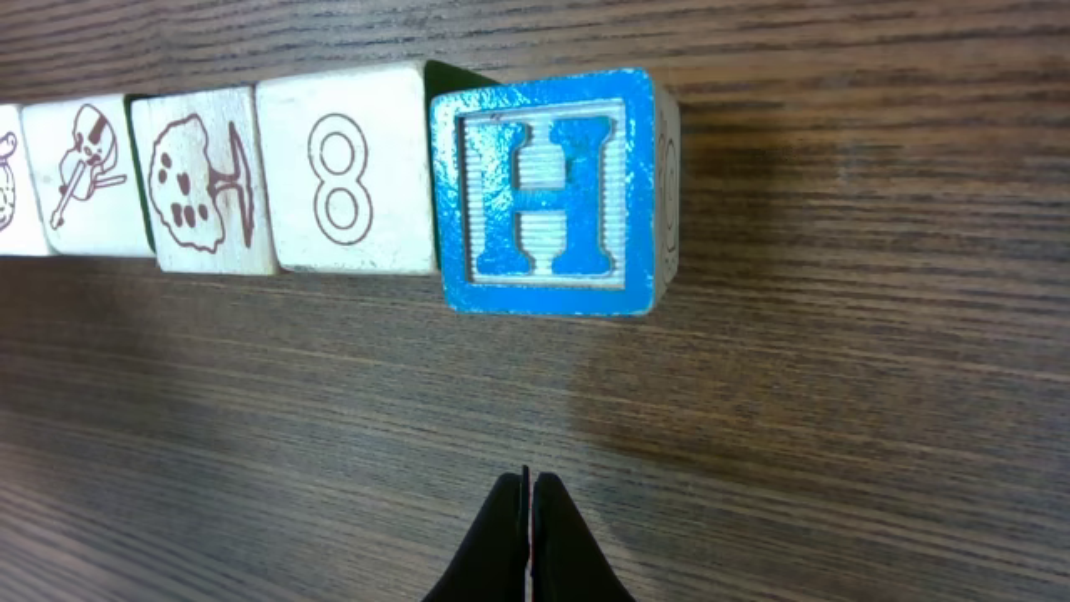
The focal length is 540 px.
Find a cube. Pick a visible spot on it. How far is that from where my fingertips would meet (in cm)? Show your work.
Where the fingertips would meet: pixel (528, 498), depth ≈ 9.5 cm
Cube: pixel (555, 149), depth ≈ 6.6 cm
Ahead = object depth - fingertip depth = 6.6 - 9.5 = -2.9 cm
Right of the fingertips ≈ 0.3 cm
Down from the fingertips ≈ -5.3 cm
Distance = sqrt(ahead^2 + right^2 + down^2) = sqrt((-2.9)^2 + 0.3^2 + (-5.3)^2) = 6.0 cm
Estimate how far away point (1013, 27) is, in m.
0.071
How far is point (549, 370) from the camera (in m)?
0.106
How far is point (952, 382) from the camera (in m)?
0.082
